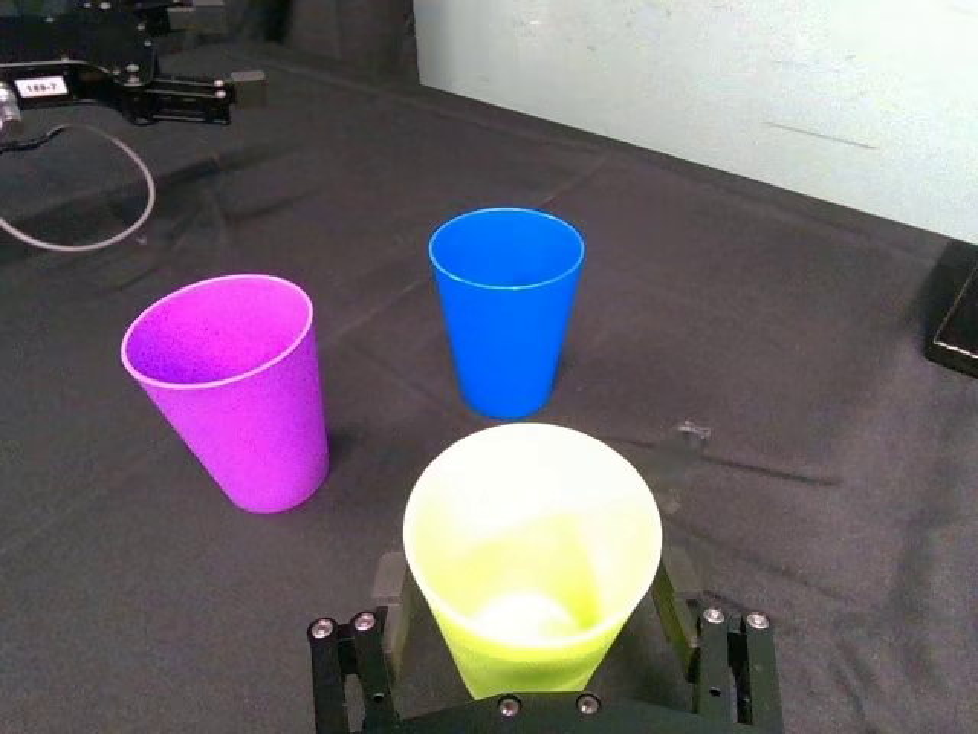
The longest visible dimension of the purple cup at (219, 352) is 9.0 cm.
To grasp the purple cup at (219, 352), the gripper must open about 5.9 cm.
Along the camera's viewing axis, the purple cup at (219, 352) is 24.3 cm out.
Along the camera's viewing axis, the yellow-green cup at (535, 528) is 18.0 cm out.
